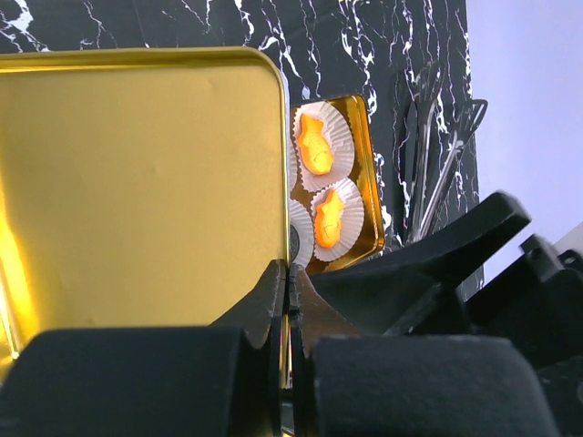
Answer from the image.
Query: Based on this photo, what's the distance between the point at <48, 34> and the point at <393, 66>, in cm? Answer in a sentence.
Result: The point at <393, 66> lies at a distance from the point at <48, 34> of about 37.6 cm.
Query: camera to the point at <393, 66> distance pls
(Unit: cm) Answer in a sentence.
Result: The depth of the point at <393, 66> is 45.8 cm.
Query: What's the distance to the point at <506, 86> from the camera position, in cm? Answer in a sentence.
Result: Seen from the camera, the point at <506, 86> lies at a depth of 57.6 cm.
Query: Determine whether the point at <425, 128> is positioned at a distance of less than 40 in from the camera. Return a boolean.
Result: True
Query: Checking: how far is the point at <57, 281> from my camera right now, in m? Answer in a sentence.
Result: Seen from the camera, the point at <57, 281> lies at a depth of 0.164 m.
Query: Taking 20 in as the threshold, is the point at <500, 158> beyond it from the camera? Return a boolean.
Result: True
